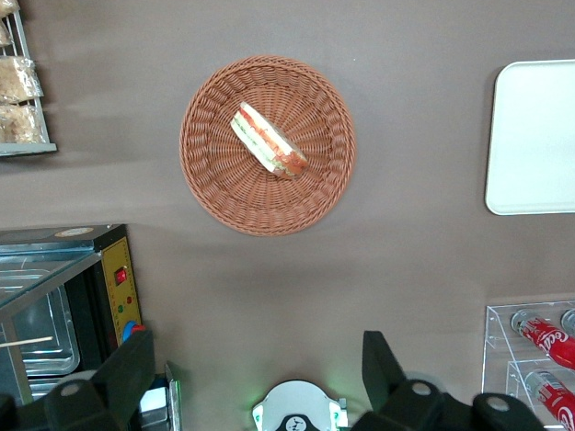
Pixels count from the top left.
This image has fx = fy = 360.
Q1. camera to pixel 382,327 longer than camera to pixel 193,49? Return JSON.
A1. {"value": true}

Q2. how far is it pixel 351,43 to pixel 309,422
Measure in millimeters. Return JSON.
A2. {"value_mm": 672}

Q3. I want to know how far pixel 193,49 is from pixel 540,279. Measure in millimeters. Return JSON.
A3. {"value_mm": 778}

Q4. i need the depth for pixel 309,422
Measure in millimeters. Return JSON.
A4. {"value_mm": 639}

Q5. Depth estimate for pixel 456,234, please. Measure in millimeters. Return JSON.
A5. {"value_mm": 675}

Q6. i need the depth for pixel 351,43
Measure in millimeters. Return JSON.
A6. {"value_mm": 607}

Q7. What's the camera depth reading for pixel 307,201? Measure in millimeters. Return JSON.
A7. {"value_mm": 640}

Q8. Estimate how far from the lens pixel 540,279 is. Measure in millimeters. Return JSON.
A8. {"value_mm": 692}

